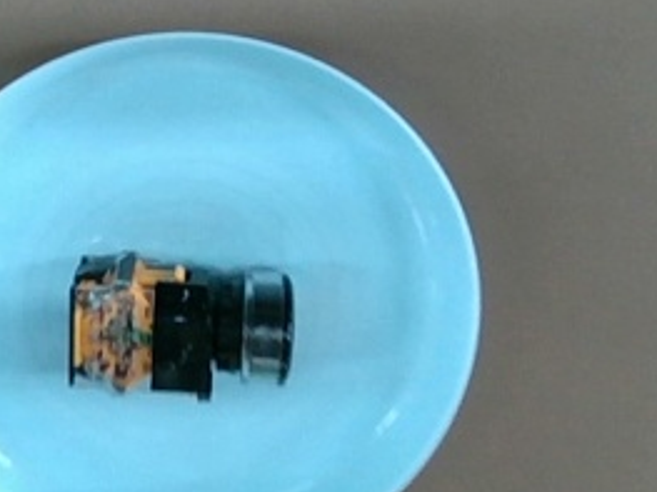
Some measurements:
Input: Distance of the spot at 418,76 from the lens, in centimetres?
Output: ~30.2 centimetres.
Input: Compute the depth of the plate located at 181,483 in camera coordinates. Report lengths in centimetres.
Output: ~32.8 centimetres.
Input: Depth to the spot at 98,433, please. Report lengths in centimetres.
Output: ~31.7 centimetres.
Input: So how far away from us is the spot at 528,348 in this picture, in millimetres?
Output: ~340 millimetres.
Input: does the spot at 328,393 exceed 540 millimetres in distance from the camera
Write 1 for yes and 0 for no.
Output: 0
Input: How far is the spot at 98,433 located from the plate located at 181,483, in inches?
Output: ~1.3 inches.
